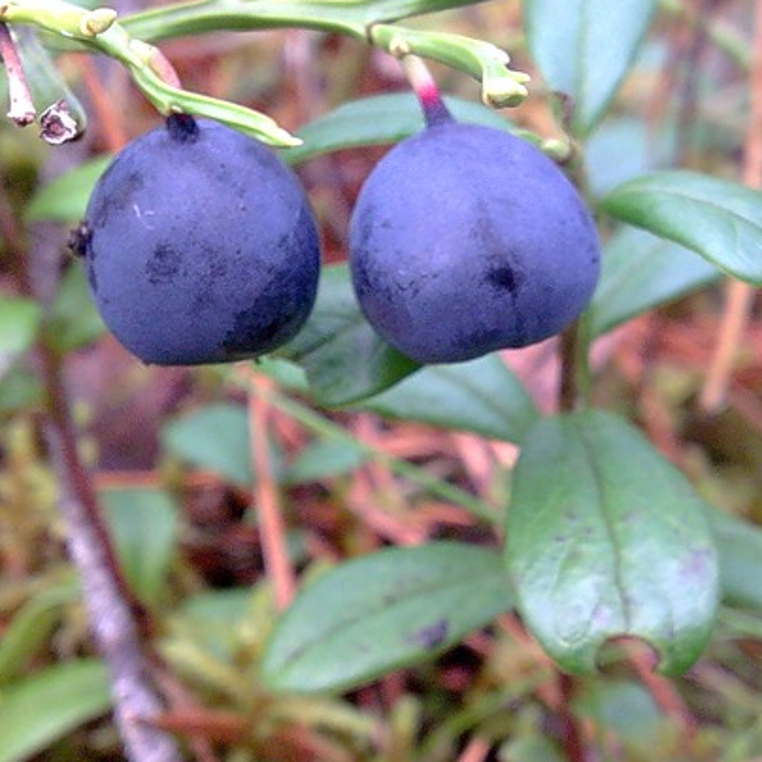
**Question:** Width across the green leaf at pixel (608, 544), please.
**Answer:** I'd say 0.8cm.

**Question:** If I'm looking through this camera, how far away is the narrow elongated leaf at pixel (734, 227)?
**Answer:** It's about 5.9cm away.

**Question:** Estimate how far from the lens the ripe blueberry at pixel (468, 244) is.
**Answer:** 5.3cm, roughly.

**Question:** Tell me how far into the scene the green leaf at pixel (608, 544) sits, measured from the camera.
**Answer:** 6.2cm.

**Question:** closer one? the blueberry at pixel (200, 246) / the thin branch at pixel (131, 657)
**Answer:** Should be the blueberry.

